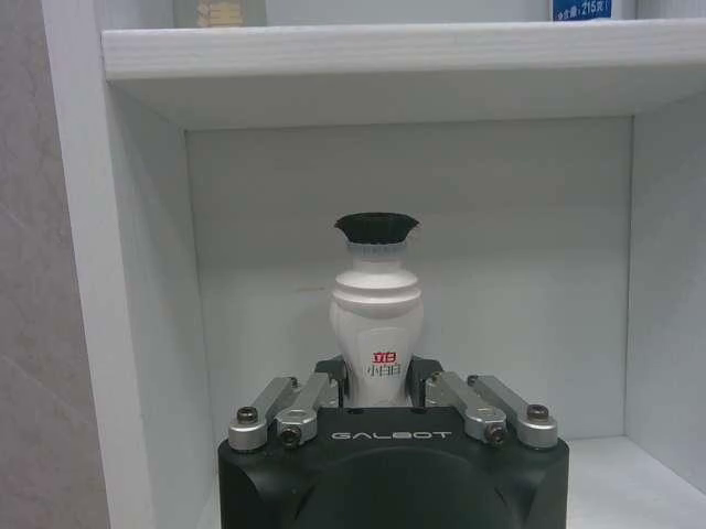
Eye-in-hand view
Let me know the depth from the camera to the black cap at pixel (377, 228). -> Approximately 7.3 inches
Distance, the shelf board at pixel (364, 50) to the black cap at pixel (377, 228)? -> Approximately 2.7 inches
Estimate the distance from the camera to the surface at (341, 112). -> Approximately 8.4 inches
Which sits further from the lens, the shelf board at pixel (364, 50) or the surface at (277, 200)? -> The surface at (277, 200)
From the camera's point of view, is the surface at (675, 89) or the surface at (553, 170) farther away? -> The surface at (553, 170)
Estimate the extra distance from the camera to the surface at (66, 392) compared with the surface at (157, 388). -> Approximately 2.7 inches
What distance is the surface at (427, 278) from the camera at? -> Approximately 10.1 inches
